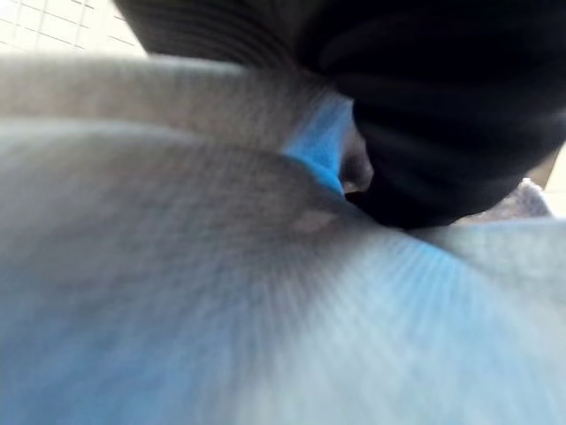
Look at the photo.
Measured in 3D, the distance from the point at column 523, row 294 to the point at column 275, row 183 is 7 cm.
Of the pair the point at column 92, row 173 and the point at column 552, row 258, the one farther out is the point at column 552, row 258.
From the lens, the point at column 137, row 277 is about 5 cm away.
As the crow flies, the point at column 385, row 240 to the point at column 92, row 173 is 7 cm.
The range from the camera to the point at column 385, row 240 is 8 cm.
The camera sees the point at column 523, row 294 at a depth of 7 cm.
